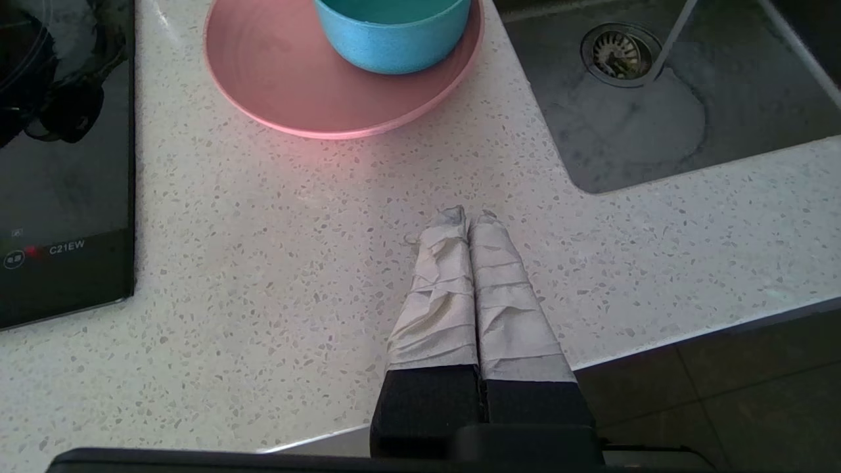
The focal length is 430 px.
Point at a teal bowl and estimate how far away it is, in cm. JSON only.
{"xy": [392, 37], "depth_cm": 26.6}
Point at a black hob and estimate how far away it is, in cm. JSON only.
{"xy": [66, 37], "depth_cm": 33.5}
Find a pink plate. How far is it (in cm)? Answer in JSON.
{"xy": [284, 77], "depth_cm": 31.2}
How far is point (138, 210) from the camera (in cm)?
28.9
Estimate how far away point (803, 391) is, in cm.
112.5
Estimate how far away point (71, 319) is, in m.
0.27
